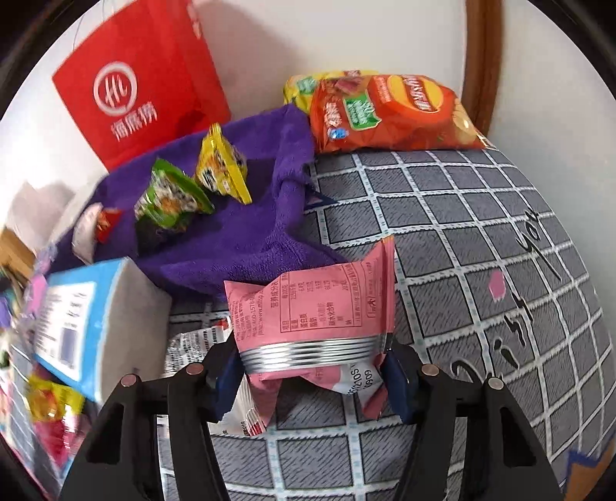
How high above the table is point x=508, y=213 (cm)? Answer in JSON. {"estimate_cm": 0.0}
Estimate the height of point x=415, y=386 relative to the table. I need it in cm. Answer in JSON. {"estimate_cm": 4.6}
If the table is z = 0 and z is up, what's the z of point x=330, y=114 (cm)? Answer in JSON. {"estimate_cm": 3.9}
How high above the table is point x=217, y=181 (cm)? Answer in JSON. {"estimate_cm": 2.6}
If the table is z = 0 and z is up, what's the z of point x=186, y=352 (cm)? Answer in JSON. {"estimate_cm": 2.0}
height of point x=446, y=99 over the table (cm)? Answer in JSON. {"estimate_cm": 5.2}
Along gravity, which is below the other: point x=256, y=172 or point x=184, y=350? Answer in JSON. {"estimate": "point x=256, y=172"}
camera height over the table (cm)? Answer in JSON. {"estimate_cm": 13.0}
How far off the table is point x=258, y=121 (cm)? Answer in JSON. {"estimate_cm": 2.9}
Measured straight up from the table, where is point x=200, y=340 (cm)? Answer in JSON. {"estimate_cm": 2.0}
